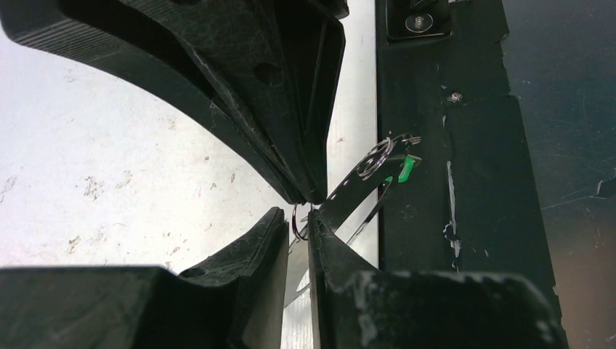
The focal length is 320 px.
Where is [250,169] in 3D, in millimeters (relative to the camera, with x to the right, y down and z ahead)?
(-62, -10, 347)

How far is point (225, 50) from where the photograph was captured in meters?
0.08

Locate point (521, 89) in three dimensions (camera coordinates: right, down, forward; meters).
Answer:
(0.214, -0.088, 0.309)

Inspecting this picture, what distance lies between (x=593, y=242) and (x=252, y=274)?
0.993 feet

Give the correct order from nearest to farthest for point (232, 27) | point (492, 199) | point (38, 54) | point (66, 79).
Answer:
point (232, 27)
point (492, 199)
point (66, 79)
point (38, 54)

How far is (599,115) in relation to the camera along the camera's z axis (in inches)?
11.16

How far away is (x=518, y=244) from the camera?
0.26 metres

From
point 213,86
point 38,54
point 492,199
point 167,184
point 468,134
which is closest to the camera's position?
point 213,86

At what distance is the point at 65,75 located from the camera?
487mm

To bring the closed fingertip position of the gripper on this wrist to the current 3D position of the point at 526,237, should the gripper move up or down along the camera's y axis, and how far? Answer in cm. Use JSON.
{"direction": "down", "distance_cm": 3.3}

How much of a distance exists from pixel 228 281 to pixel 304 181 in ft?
0.24

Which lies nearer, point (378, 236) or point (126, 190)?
point (378, 236)

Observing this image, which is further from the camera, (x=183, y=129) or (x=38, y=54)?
(x=38, y=54)

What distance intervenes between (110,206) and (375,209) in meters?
0.31

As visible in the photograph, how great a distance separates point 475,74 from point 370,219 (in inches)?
7.48

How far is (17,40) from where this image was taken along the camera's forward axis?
0.07m

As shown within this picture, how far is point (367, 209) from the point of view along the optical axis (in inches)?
11.81

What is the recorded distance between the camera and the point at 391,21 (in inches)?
14.52

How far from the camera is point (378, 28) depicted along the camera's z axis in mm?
376

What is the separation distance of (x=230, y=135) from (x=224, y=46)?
0.136 feet

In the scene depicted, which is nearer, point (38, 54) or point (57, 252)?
point (57, 252)

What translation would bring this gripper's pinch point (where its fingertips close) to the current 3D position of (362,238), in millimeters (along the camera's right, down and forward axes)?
(58, 39, 144)

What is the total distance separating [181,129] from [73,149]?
0.541 ft

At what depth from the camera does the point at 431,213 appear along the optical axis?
0.29 metres

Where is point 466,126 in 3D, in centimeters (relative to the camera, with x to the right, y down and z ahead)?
(15.8, -5.1, 30.8)

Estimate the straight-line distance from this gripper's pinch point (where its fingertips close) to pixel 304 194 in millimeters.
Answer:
15

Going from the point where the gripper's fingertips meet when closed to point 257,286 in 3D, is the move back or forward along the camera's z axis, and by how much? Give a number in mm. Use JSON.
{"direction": "back", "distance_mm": 70}
